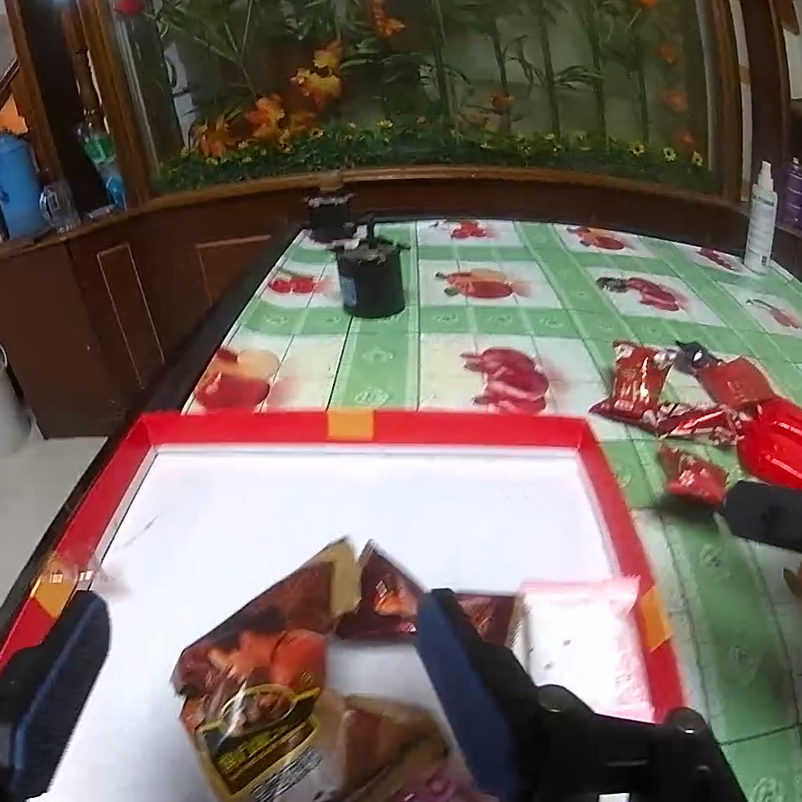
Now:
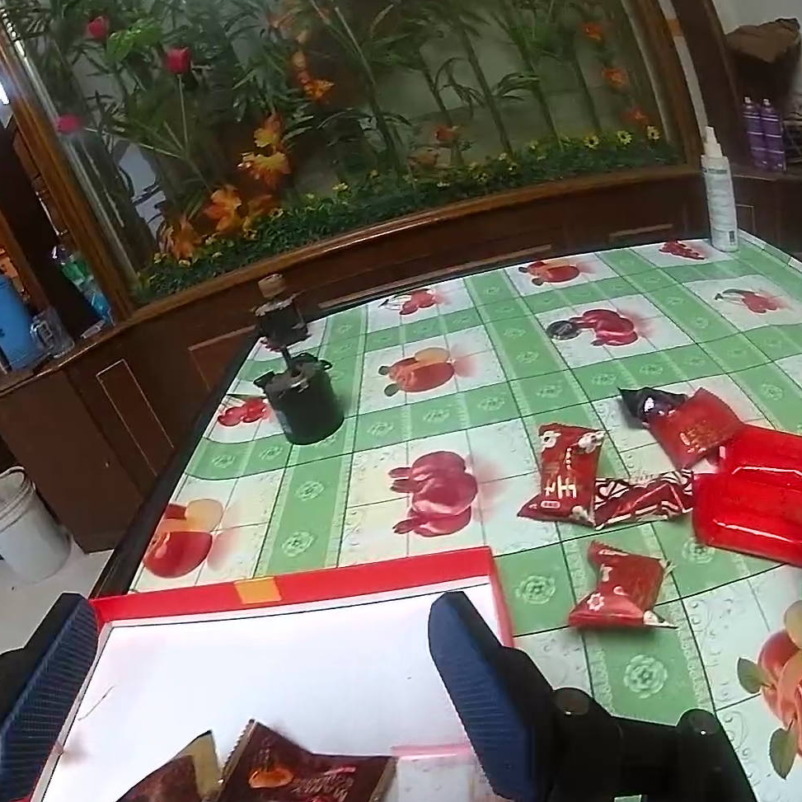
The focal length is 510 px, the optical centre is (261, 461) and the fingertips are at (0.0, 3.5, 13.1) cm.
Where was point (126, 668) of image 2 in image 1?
[176, 496]
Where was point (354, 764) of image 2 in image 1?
[485, 597]
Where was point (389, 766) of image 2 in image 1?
[518, 603]
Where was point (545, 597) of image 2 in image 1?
[623, 481]
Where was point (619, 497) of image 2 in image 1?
[680, 415]
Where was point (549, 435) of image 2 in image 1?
[624, 348]
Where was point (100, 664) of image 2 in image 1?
[142, 490]
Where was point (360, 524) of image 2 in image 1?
[436, 391]
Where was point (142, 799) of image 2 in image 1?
[274, 611]
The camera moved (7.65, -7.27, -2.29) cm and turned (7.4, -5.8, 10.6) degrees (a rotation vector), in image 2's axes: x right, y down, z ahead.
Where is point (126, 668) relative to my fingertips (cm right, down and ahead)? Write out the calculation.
In image 1: (176, 496)
Lens distortion: too large to triangulate
Depth ~ 29.9 cm
Right of the camera ~ -8.7 cm
Down from the camera ~ 13.3 cm
Offset = (right, down, depth) - fingertips = (-8.7, 13.3, 29.9) - (0.0, 3.5, 13.1) = (-8.7, 9.8, 16.8) cm
Is that point where the fingertips would close? no
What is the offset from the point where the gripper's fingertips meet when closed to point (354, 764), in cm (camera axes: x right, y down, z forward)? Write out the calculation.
In image 1: (485, 597)
Lens distortion: large, but it mostly cancels out here
With the camera's turn undone = (485, 597) rotated by (-7.4, 5.8, -10.6) degrees = (590, 626)
Parallax in x = 590 - 354 = 236 px
Pixels from centre = 590 - 261 = 329 px
Depth = (focal length * move right - pixels from centre * move ahead) / parallax = (510 * 7.65 - 329 * (-2.29)) / 236 = (3901.5 - (-753.41)) / 236 = 4654.91 / 236 = 19.7 cm
Right of the camera ~ 4.2 cm
Down from the camera ~ 13.6 cm
Offset = (right, down, depth) - fingertips = (4.2, 13.6, 19.7) - (0.0, 3.5, 13.1) = (4.2, 10.1, 6.6) cm
Is that point where the fingertips would close? no
